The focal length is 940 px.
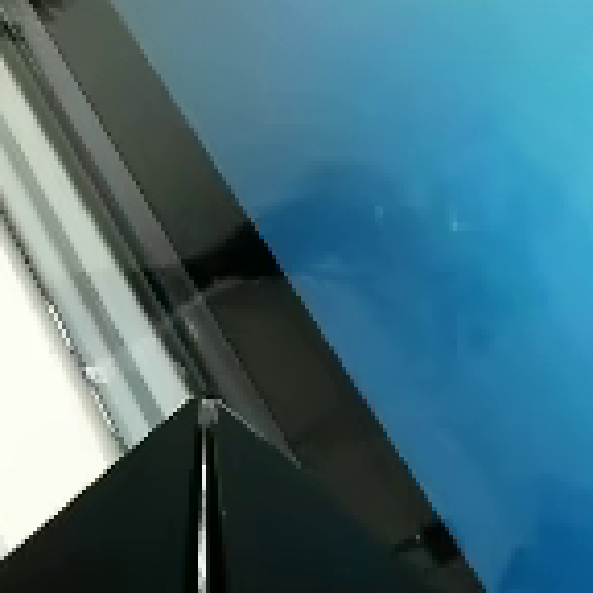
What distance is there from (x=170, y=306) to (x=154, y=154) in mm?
80

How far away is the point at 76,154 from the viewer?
0.459m

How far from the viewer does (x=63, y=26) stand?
1.609ft

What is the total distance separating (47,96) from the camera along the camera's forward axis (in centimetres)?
47.5

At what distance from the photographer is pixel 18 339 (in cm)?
44.2

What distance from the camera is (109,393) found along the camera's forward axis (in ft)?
1.376

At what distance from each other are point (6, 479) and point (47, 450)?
25 millimetres

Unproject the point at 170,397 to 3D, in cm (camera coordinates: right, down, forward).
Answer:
(-5.4, 4.4, 40.6)

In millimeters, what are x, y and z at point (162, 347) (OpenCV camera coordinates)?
(-60, 23, 418)

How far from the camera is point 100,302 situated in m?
0.432

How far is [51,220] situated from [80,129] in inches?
1.88

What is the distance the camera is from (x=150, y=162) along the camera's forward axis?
0.452 m

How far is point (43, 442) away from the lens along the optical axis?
1.386 ft

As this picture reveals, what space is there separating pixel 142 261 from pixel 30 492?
0.118 meters

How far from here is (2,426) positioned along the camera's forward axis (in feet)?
1.419

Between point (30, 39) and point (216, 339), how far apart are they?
20.2cm

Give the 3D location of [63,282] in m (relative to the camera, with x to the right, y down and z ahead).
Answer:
(-0.111, -0.007, 0.442)

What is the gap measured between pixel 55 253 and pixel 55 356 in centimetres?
5.1
